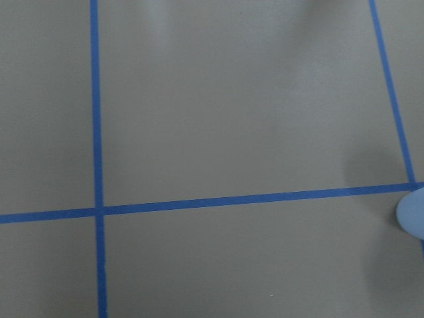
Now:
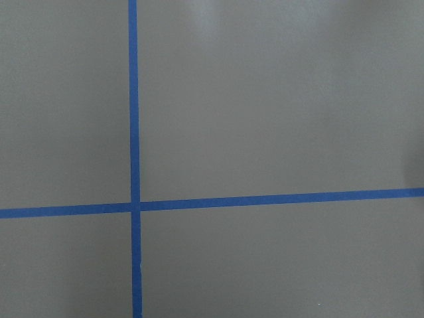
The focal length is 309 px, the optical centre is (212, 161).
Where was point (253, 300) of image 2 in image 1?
[210, 294]
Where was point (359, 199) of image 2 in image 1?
[305, 198]
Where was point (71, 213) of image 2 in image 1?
[38, 219]
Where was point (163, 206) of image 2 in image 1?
[125, 210]
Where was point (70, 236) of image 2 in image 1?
[36, 241]
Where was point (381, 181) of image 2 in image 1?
[324, 181]
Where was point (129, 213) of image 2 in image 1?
[93, 217]
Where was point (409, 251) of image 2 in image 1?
[351, 244]
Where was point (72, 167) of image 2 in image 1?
[39, 176]
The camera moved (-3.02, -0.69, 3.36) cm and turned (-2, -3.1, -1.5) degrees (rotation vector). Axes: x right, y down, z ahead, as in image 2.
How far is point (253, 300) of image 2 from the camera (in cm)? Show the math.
Match in image 1: (210, 294)
Lens distortion: small
Without the rotation = (210, 294) rotated by (2, 3.1, 1.5) degrees = (223, 282)
Parallax in x = 223 − 253 = -30 px
Pixels from centre = 223 − 212 = 11 px
Depth = (focal length × move right − pixels from centre × move ahead) ÷ parallax = (309 × (-3.02) − 11 × 3.36) ÷ (-30) = (-933.18 − 36.96) ÷ (-30) = -970.14 ÷ (-30) = 32.3 cm
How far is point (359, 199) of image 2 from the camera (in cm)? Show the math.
Match in image 1: (305, 198)
Lens distortion: small
Without the rotation = (305, 198) rotated by (2, 3.1, 1.5) degrees = (322, 190)
Parallax in x = 322 − 359 = -37 px
Pixels from centre = 322 − 212 = 110 px
Depth = (focal length × move right − pixels from centre × move ahead) ÷ parallax = (309 × (-3.02) − 110 × 3.36) ÷ (-37) = (-933.18 − 369.6) ÷ (-37) = -1302.78 ÷ (-37) = 35.2 cm
